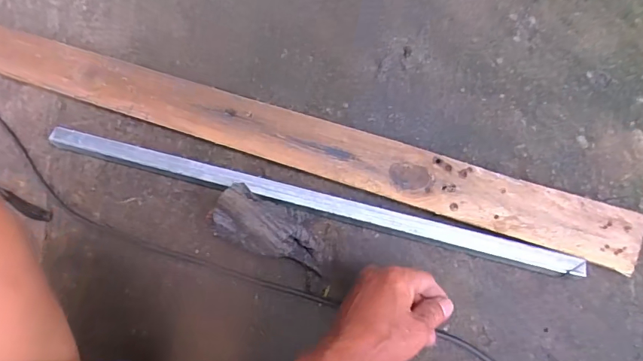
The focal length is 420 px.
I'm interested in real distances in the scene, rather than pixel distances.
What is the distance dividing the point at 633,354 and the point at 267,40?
521mm

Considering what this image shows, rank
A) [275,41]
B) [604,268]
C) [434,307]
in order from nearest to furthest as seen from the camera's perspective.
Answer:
[434,307], [604,268], [275,41]

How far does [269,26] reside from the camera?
0.51m

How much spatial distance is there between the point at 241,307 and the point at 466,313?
0.25 m

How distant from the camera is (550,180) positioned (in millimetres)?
455

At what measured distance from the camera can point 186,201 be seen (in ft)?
1.63

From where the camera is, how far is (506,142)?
1.530 ft

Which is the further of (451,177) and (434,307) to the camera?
(451,177)

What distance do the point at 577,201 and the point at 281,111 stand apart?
1.077ft

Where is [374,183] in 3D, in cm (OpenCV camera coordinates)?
(5.8, 0.4, 46.0)

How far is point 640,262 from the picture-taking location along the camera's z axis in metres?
0.44

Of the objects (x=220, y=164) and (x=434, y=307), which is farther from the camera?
(x=220, y=164)

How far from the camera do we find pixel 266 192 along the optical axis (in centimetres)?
46.3

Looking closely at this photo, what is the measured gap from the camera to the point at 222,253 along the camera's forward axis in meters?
0.49

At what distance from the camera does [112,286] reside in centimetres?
49.3

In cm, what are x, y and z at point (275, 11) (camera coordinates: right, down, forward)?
(-5.5, -20.6, 51.3)

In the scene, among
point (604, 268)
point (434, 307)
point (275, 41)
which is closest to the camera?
point (434, 307)

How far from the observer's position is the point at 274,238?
0.43 m

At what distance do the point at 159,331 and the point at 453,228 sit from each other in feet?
1.15

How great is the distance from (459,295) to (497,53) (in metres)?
0.27

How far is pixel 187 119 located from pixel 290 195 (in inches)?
6.03

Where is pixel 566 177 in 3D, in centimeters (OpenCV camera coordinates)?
(26.4, -0.4, 45.3)
